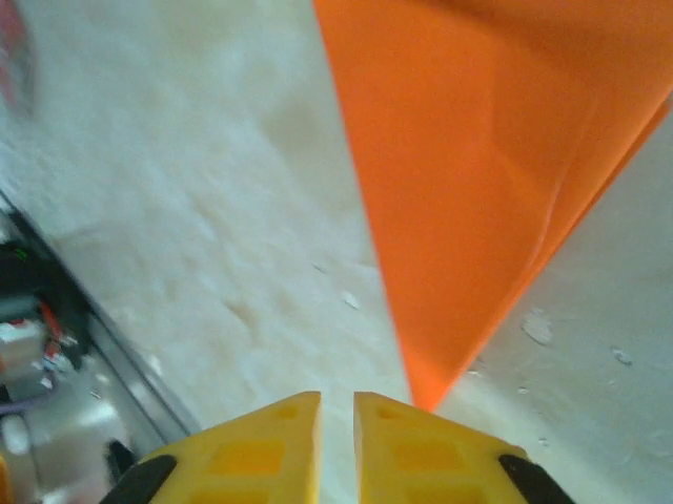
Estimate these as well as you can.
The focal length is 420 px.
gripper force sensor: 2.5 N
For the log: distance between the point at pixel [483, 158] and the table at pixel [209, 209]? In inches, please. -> 4.7 in
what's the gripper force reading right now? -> 2.5 N
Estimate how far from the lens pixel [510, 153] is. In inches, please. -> 3.5 in
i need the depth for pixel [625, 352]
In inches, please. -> 3.2 in
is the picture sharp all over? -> no, it's soft and blurry in places
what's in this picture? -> a yellow two-fingered gripper is over a pale, mottled surface, with a folded orange piece of paper or cloth in front of it and some blurry clutter off to the left.
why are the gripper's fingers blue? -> they're not blue, they're yellow
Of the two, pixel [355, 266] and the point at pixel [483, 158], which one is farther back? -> pixel [355, 266]
